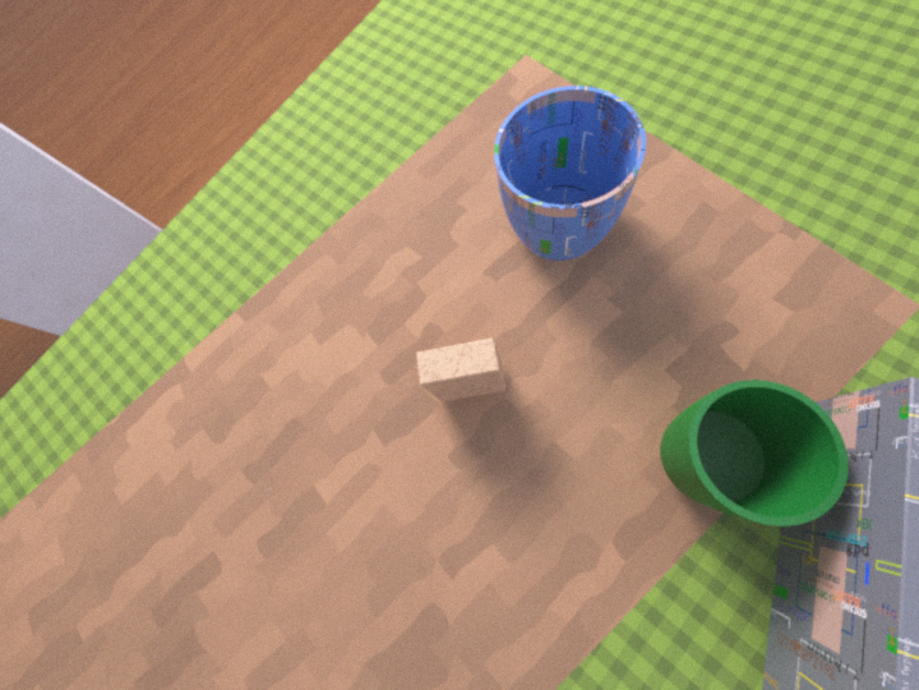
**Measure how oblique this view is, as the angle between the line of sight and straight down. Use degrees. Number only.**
19

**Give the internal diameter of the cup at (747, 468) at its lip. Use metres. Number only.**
0.061

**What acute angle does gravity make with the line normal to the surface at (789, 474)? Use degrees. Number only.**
86

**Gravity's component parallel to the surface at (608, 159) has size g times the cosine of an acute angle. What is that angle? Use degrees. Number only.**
7

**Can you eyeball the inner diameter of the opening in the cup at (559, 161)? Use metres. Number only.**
0.083

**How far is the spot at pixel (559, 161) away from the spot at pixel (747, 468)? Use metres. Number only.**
0.244

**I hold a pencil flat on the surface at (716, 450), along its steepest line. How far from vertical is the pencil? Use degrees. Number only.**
90

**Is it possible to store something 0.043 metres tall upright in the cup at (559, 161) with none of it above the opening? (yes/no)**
Yes.

